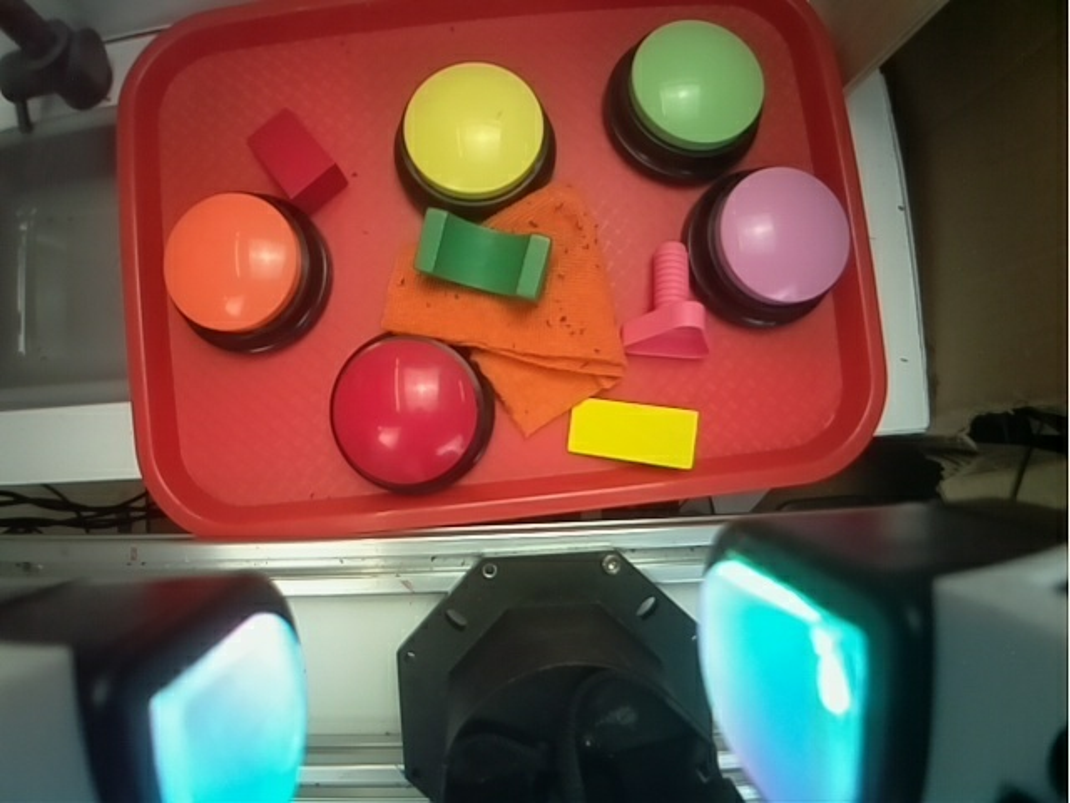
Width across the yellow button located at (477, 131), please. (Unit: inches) 2.8 in
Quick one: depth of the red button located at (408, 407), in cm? 26.8 cm
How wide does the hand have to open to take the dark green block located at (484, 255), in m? 0.032 m
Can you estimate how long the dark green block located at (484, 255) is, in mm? 62 mm
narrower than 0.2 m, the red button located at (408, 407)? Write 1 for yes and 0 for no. 1
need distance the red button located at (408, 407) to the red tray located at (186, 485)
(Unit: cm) 13.2 cm
